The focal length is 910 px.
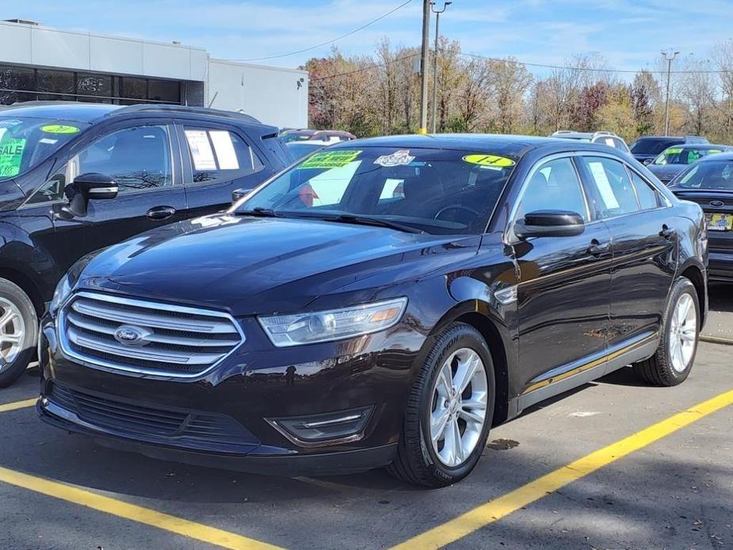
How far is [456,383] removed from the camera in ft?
13.7

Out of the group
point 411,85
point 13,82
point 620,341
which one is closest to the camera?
point 620,341

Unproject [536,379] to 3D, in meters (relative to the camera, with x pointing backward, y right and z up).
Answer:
(-4.73, 0.88, -0.54)

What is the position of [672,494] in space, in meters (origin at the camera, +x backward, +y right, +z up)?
(-4.19, 1.41, -1.02)

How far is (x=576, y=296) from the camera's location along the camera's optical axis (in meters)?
5.00

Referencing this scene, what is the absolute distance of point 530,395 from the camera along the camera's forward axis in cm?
470

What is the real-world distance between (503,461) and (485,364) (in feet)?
1.93

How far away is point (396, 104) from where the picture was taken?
6047 cm

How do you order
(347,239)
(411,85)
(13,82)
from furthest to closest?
(411,85) → (13,82) → (347,239)

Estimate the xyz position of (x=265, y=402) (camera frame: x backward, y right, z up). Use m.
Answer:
(-3.59, -0.40, -0.50)

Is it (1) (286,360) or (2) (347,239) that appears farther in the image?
(2) (347,239)

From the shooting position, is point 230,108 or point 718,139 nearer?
point 230,108

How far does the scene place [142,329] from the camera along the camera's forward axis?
12.3 feet

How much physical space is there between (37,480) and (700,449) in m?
3.38

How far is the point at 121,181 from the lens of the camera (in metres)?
6.36

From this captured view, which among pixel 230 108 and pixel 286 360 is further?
pixel 230 108

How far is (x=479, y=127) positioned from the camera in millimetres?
55844

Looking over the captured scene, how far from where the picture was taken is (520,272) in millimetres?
4578

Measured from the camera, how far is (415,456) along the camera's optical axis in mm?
3918

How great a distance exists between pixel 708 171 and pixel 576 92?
5820 centimetres

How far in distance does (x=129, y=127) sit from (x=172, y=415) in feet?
10.9

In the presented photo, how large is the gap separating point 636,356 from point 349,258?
2581mm

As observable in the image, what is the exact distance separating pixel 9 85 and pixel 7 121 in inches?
1081
